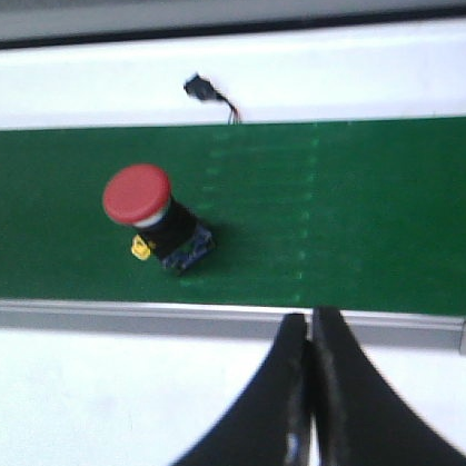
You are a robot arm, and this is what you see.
- I'm wondering whether the red button at (138, 192) is less wide than 3 in.
A: Yes B: No
- A
